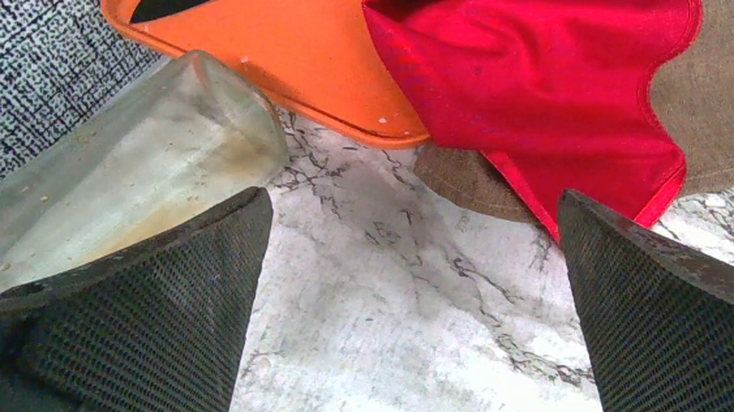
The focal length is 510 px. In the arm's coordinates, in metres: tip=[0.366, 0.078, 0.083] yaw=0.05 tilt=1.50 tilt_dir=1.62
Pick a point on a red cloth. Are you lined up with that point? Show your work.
Red cloth: at (528, 12)
Where the gripper would land if lowered straight down: (391, 290)
Gap right in the picture ≈ 0.059 m
Gap up in the picture ≈ 0.110 m
Picture right, in the arm's axes = (cos(yaw), sin(yaw)) = (cos(0.05), sin(0.05)) = (0.999, 0.050)
Picture up, in the arm's axes = (-sin(yaw), cos(yaw)) = (-0.050, 0.999)
Move = gap right × picture right + gap up × picture up = 0.059 × (0.999, 0.050) + 0.110 × (-0.050, 0.999) = (0.053, 0.113) m
Target = tip + move = (0.366, 0.078) + (0.053, 0.113) = (0.419, 0.191) m
Length of the move = √(0.053² + 0.113²) = 0.125 m
Lined up (within 0.02 m)? 0.125 ≥ 0.02, so no
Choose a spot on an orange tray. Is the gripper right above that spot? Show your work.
Orange tray: at (305, 51)
Where the gripper would land if lowered straight down: (391, 290)
Gap right in the picture ≈ -0.052 m
Gap up in the picture ≈ 0.131 m
Picture right, in the arm's axes = (cos(yaw), sin(yaw)) = (cos(0.05), sin(0.05)) = (0.999, 0.050)
Picture up, in the arm's axes = (-sin(yaw), cos(yaw)) = (-0.050, 0.999)
Move = gap right × picture right + gap up × picture up = -0.052 × (0.999, 0.050) + 0.131 × (-0.050, 0.999) = (-0.058, 0.128) m
Target = tip + move = (0.366, 0.078) + (-0.058, 0.128) = (0.308, 0.206) m
Length of the move = √((-0.058)² + 0.128²) = 0.141 m
Lined up (within 0.02 m)? 0.141 ≥ 0.02, so no
